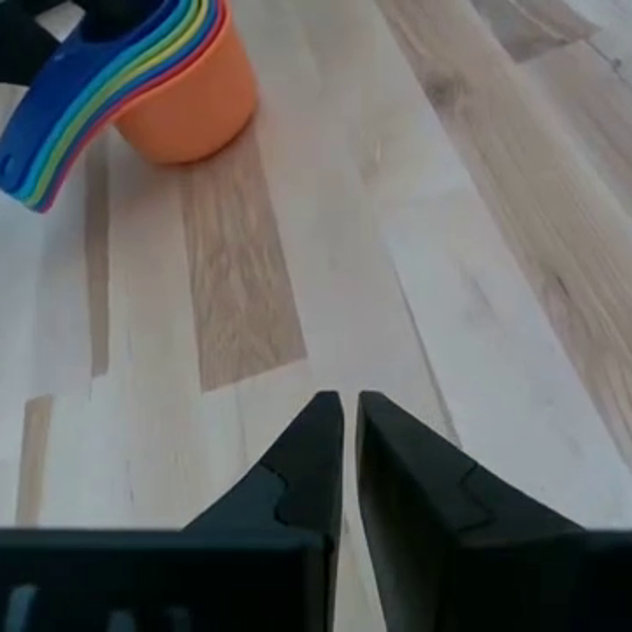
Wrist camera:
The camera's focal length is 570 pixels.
The fingertips would draw even with the orange cup after a forward move of 20.5 cm.
Horizontally, the orange cup is offset from the gripper to the left.
In the gripper frame, the vertical correction needed to align with the orange cup is 5.0 cm up.
